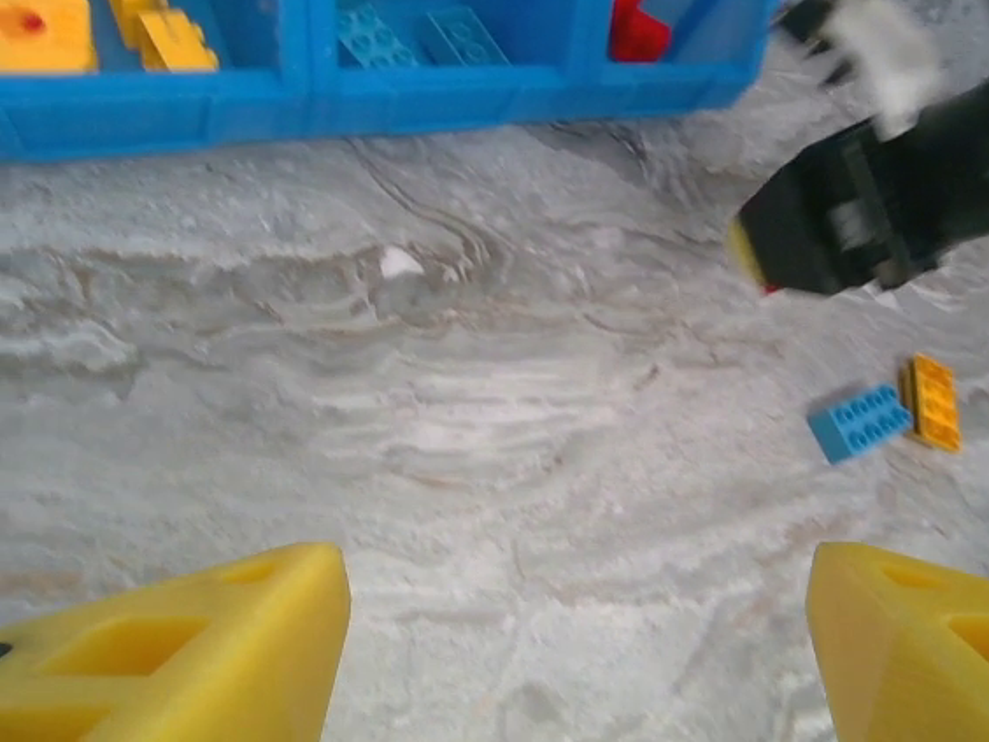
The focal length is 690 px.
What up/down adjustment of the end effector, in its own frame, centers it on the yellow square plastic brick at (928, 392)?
6.6 in down
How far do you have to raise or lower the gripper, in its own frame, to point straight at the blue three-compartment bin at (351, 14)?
2.4 in up
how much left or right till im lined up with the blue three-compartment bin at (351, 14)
4.9 in to the left
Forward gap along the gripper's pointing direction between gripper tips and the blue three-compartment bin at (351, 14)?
13.6 in
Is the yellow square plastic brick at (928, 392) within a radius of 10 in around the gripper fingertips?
no
